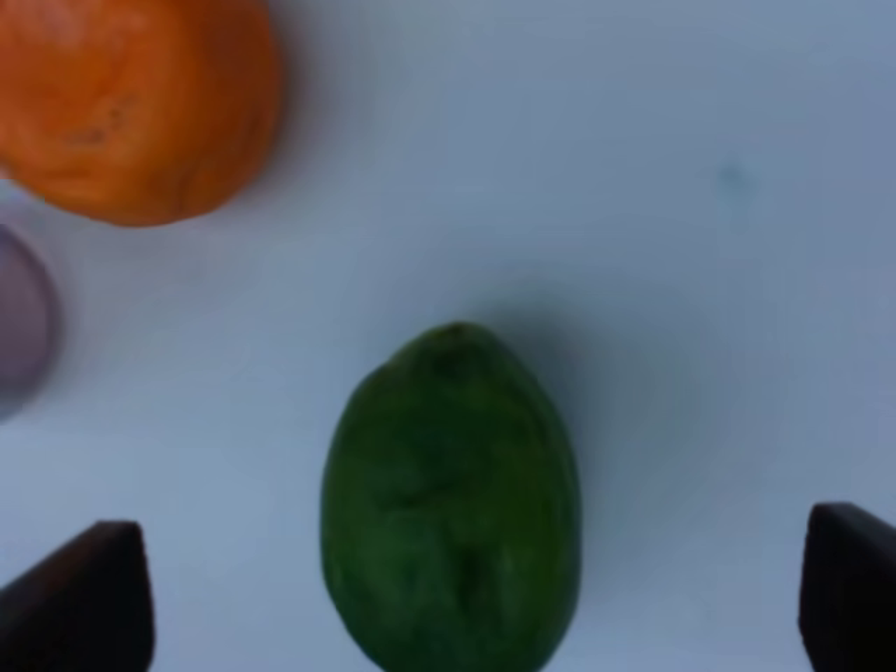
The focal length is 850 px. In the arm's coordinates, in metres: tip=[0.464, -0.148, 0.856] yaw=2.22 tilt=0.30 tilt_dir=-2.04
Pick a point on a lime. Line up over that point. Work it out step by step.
Lime: pixel (451, 499)
Where the gripper would land: (491, 441)
Error right in the image ≈ -0.008 m
Error up in the image ≈ -0.010 m
Image right, in the arm's axes = (cos(yaw), sin(yaw)) = (cos(2.22), sin(2.22)) = (-0.605, 0.797)
Image up, in the arm's axes = (-sin(yaw), cos(yaw)) = (-0.797, -0.605)
Move = error right × image right + error up × image up = -0.008 × (-0.605, 0.797) + (-0.010) × (-0.797, -0.605) = (0.013, 0.000) m
Target = tip + move = (0.464, -0.148) + (0.013, 0.000) = (0.477, -0.148) m
Distance to move = √(0.013² + 0.000²) = 0.013 m
Lined up before moving (within 0.02 m)? 0.013 < 0.02, so yes
